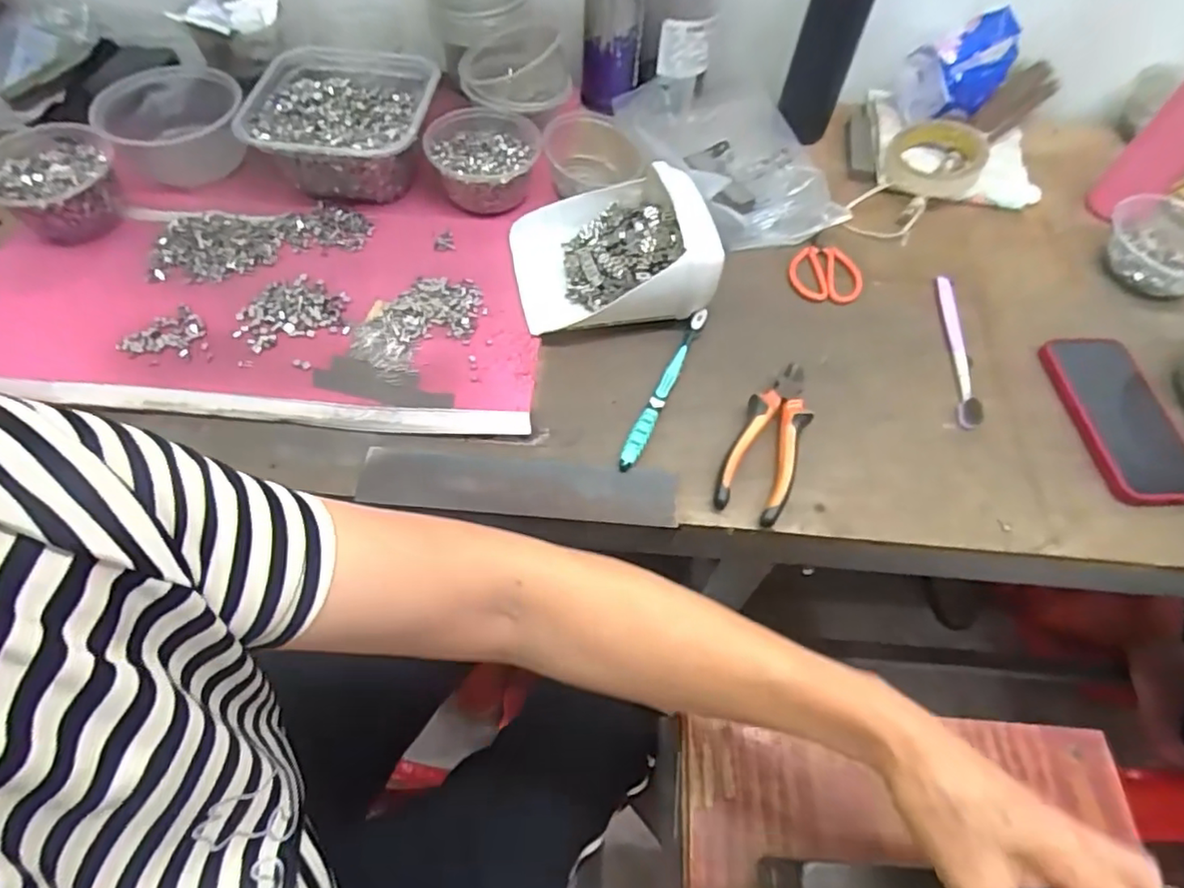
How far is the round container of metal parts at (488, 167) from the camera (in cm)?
64.4
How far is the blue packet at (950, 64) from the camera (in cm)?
70.2
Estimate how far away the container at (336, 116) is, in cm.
65.4
